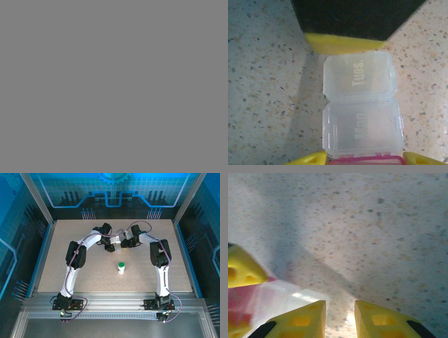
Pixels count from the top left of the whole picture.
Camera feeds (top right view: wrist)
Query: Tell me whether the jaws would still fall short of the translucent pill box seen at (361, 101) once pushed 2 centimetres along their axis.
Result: No.
